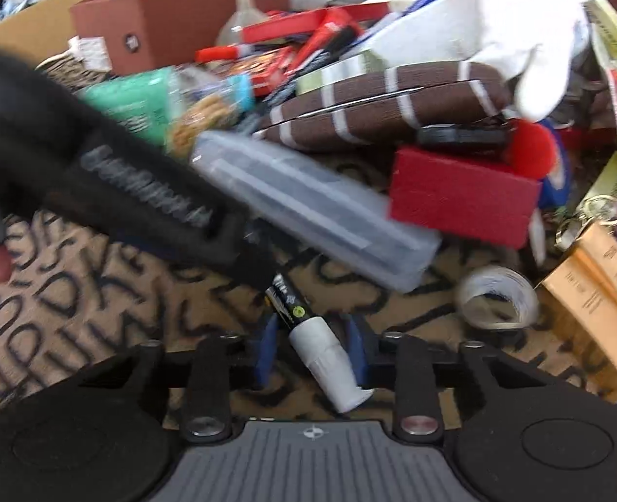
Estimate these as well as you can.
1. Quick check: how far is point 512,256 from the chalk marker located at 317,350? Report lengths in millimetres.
~135 mm
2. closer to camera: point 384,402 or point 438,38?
point 384,402
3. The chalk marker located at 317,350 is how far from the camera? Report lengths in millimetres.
~133 mm
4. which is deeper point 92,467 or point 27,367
point 27,367
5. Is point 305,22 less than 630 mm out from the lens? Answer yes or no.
yes
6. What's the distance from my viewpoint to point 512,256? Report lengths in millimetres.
~192 mm
